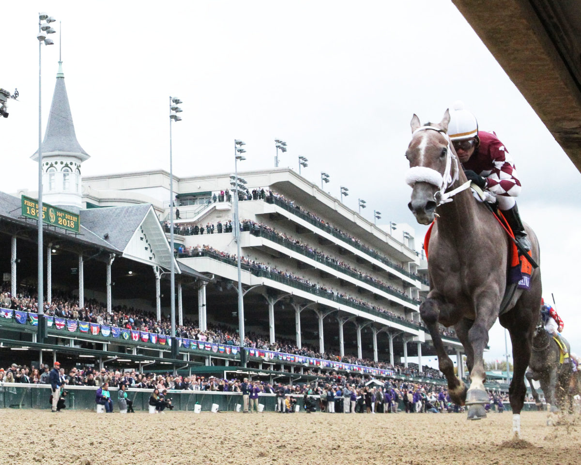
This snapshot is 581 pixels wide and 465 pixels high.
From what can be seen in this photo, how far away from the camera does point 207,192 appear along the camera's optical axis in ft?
254

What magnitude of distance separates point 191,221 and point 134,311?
1741 cm

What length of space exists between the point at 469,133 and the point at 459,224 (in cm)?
116

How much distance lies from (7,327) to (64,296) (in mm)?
12850

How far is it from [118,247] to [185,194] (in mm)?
32416

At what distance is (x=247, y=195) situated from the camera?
222ft

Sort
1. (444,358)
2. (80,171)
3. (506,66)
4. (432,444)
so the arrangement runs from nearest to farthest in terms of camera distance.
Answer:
(506,66) < (444,358) < (432,444) < (80,171)

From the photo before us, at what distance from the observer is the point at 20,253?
146 feet

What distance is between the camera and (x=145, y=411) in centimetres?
2758

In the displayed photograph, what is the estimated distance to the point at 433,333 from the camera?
318 inches

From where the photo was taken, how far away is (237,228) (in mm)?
51375

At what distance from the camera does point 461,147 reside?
8812 mm

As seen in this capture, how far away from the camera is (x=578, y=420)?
16.9 metres

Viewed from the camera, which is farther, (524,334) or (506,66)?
(524,334)

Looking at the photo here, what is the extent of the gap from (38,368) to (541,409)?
29404mm

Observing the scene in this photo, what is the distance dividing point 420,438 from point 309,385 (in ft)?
118

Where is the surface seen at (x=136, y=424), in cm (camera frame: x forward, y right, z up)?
(1650, -315, -392)

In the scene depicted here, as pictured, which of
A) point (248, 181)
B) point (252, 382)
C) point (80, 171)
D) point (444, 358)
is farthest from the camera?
point (248, 181)

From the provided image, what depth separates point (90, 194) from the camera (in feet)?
235

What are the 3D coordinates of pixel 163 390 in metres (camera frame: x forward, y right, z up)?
(28.20, -4.45, -5.52)

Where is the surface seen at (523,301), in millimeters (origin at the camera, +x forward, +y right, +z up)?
(9156, 2649, -784)

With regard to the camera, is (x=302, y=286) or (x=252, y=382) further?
(x=302, y=286)

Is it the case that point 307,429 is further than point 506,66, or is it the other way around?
point 307,429
